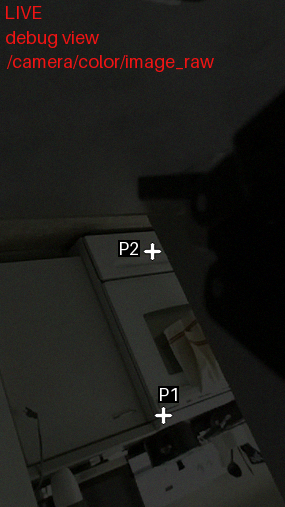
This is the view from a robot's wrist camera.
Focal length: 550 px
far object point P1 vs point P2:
Point P2.
